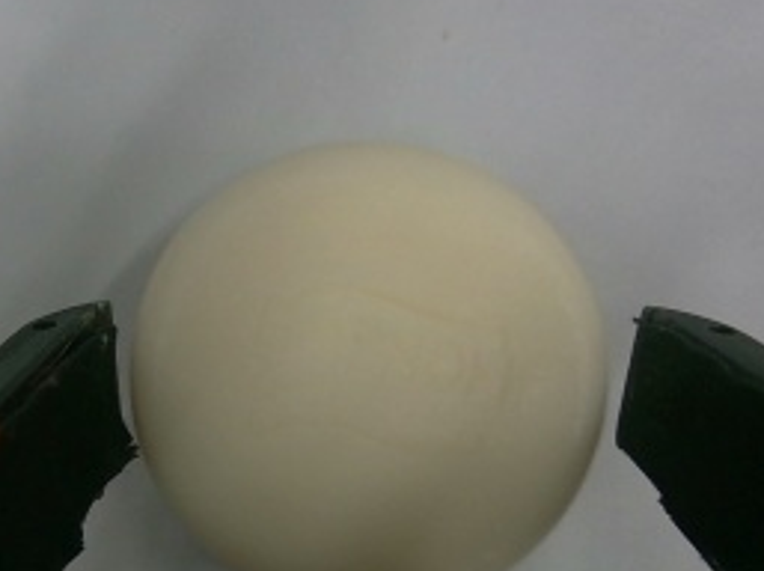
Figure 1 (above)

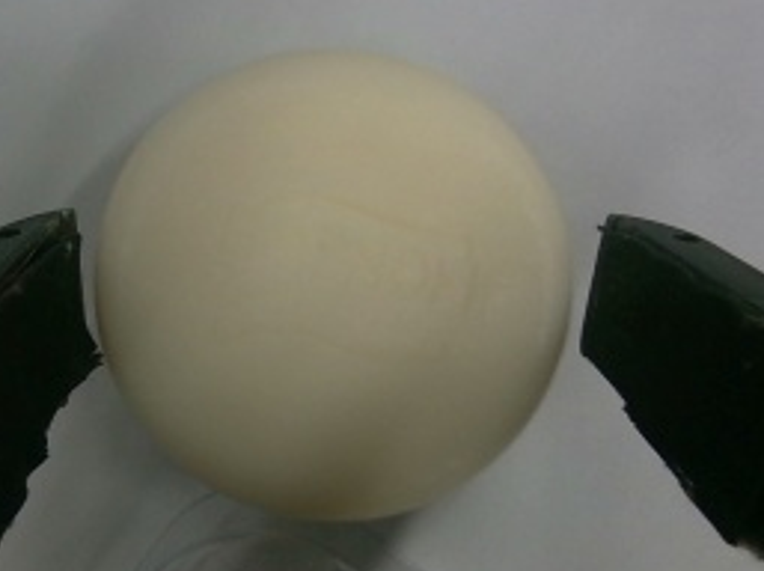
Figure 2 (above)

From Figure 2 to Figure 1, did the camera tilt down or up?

up

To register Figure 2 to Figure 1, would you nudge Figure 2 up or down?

down

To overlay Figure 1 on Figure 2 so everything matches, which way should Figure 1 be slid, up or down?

up

